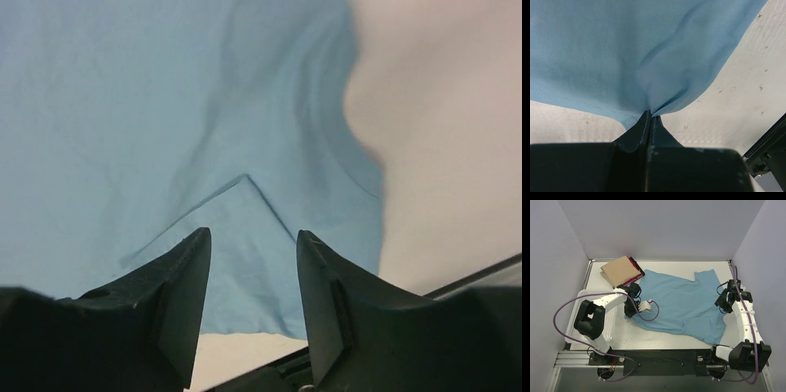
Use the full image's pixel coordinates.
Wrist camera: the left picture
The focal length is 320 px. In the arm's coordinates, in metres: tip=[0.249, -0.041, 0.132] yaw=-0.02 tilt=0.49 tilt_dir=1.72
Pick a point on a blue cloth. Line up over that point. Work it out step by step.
Blue cloth: at (236, 245)
Spot straight below the gripper: (269, 158)
Gap right in the picture ≈ -0.030 m
Gap up in the picture ≈ -0.087 m
Picture right, in the arm's axes = (cos(yaw), sin(yaw)) = (cos(-0.02), sin(-0.02)) = (1.000, -0.020)
Picture up, in the arm's axes = (-sin(yaw), cos(yaw)) = (0.020, 1.000)
Move = gap right × picture right + gap up × picture up = -0.030 × (1.000, -0.020) + (-0.087) × (0.020, 1.000) = (-0.032, -0.086) m
Goal = tip + move = (0.249, -0.041) + (-0.032, -0.086) = (0.217, -0.127) m
Length of the move = √((-0.032)² + (-0.086)²) = 0.092 m
Lined up before the move (within 0.02 m)? 0.092 ≥ 0.02, so no
